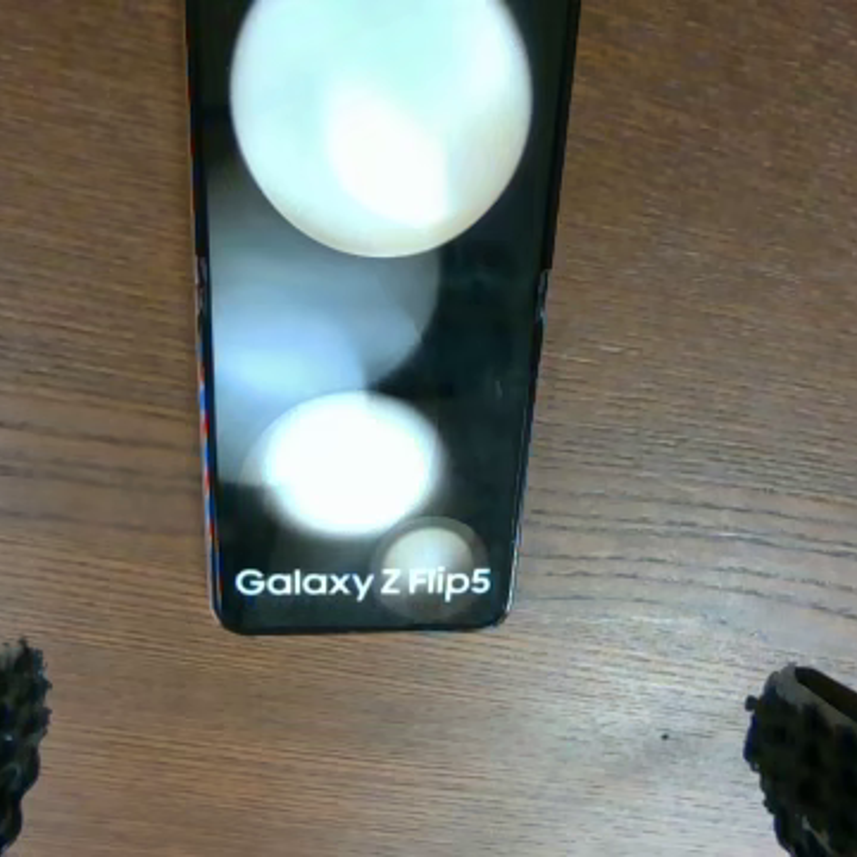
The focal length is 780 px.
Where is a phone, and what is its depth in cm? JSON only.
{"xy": [379, 108], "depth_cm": 14.4}
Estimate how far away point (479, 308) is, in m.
0.160
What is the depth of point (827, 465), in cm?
18.8
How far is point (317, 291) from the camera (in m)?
0.155
